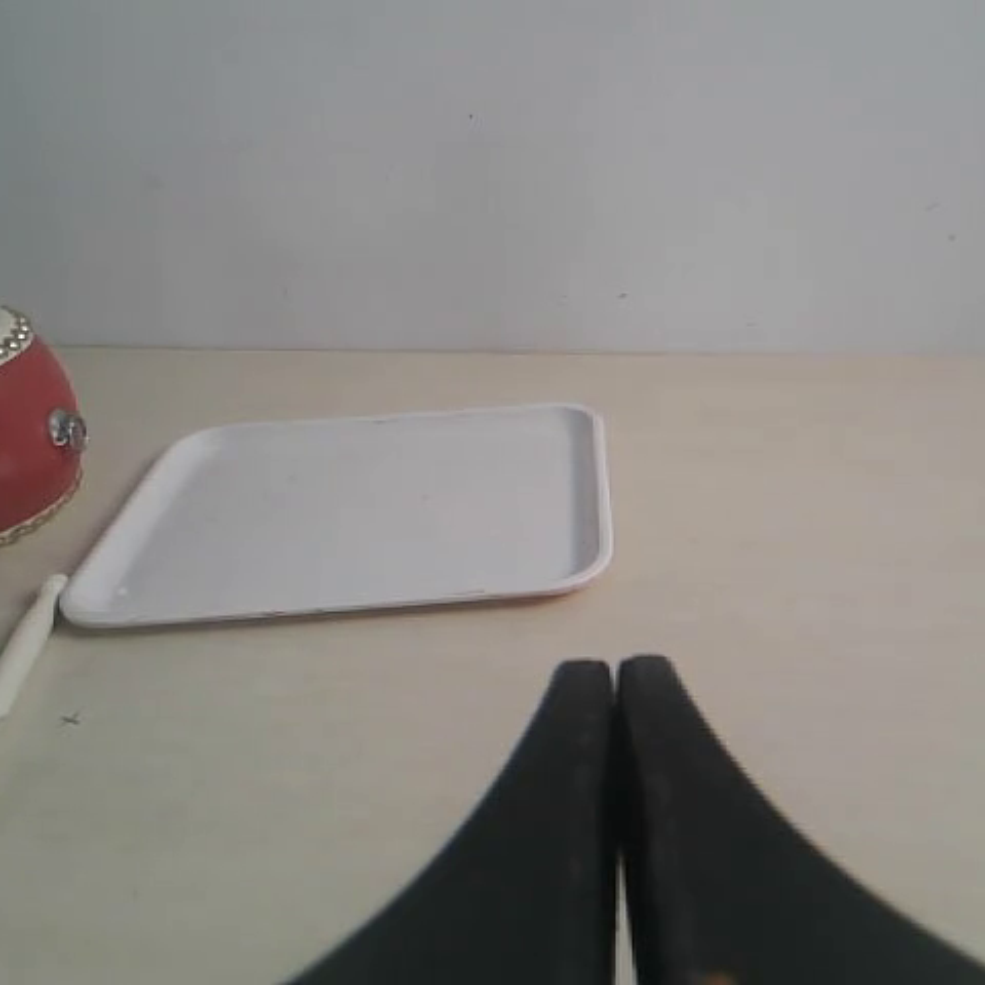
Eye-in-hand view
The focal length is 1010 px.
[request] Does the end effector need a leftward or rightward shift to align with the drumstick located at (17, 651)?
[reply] Left.
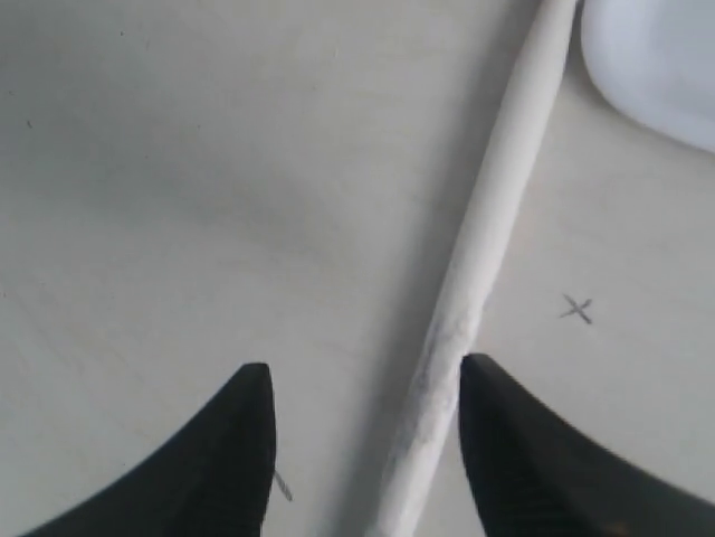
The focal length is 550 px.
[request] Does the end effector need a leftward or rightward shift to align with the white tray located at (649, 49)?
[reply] Right.
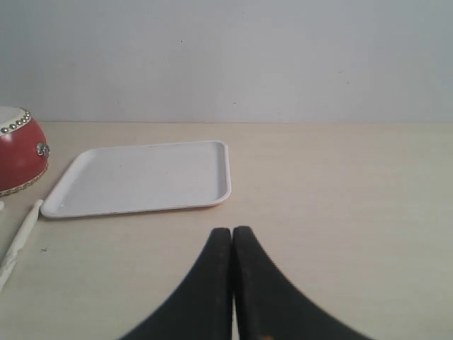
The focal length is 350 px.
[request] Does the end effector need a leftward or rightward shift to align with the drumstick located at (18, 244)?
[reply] Left.
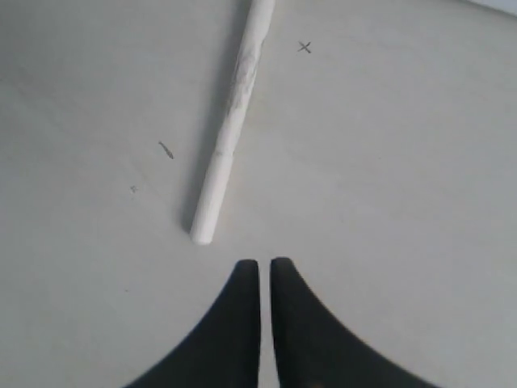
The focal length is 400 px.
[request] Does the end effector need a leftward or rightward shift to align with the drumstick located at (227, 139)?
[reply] Left.
